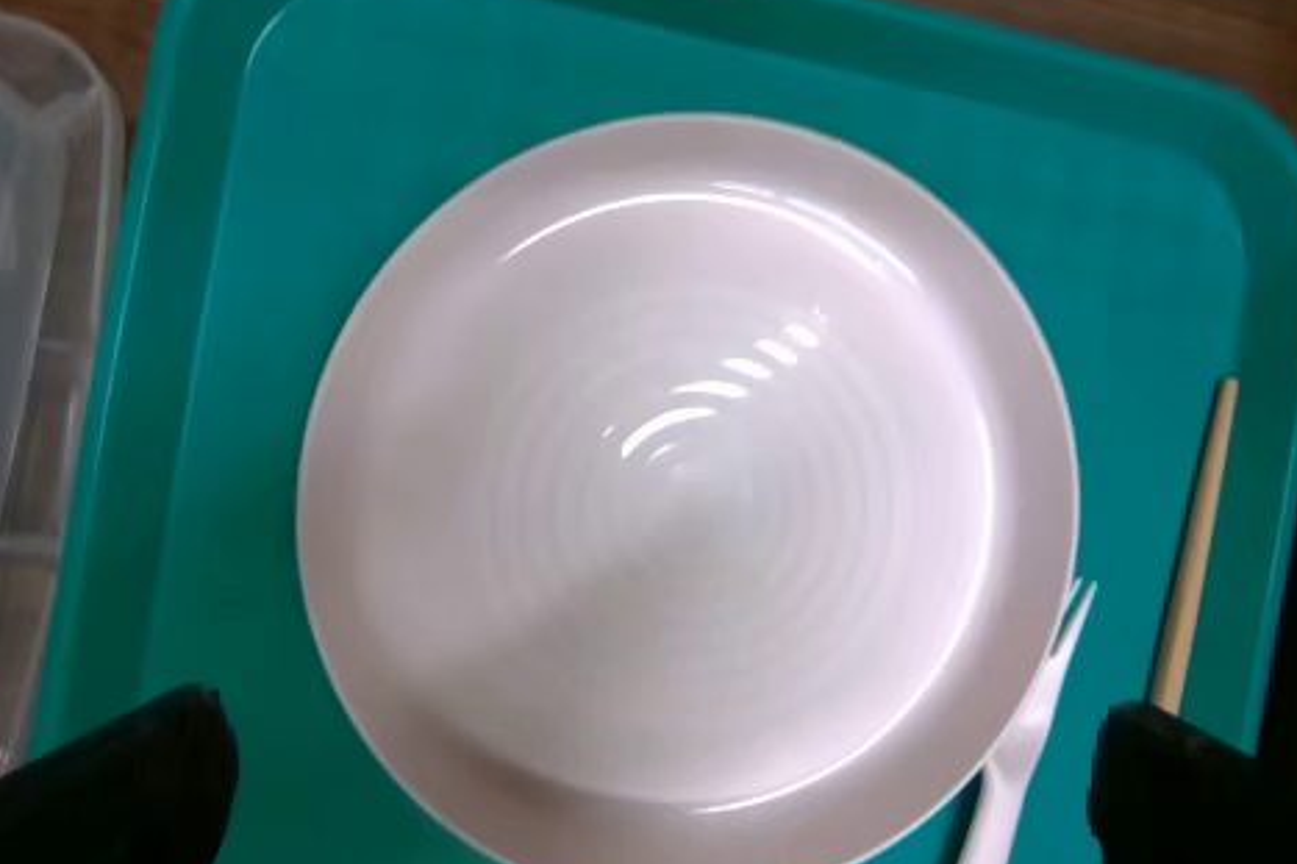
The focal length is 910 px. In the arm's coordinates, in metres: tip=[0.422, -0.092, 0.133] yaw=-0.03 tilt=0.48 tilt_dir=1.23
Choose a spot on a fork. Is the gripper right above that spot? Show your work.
Fork: at (992, 834)
Where the gripper would land: (578, 553)
Error right in the image ~ 0.109 m
Error up in the image ~ -0.075 m
Image right, in the arm's axes = (cos(yaw), sin(yaw)) = (cos(-0.03), sin(-0.03)) = (1.000, -0.030)
Image up, in the arm's axes = (-sin(yaw), cos(yaw)) = (0.030, 1.000)
Move = error right * image right + error up * image up = 0.109 * (1.000, -0.030) + (-0.075) * (0.030, 1.000) = (0.107, -0.078) m
Target = tip + move = (0.422, -0.092) + (0.107, -0.078) = (0.529, -0.170) m
Distance to move = sqrt(0.107**2 + (-0.078)**2) = 0.132 m
Lined up (within 0.02 m)? 0.132 >= 0.02, so no
